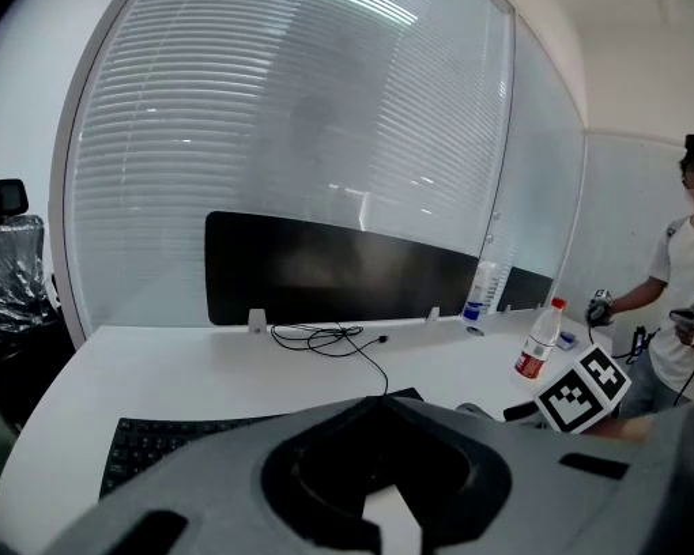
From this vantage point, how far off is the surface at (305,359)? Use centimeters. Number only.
38.9
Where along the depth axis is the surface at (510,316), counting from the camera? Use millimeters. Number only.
856
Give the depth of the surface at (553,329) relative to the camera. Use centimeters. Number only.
30.3
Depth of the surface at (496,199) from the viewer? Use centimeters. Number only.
64.6
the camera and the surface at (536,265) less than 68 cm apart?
no
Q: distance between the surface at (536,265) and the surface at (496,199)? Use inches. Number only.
25.2
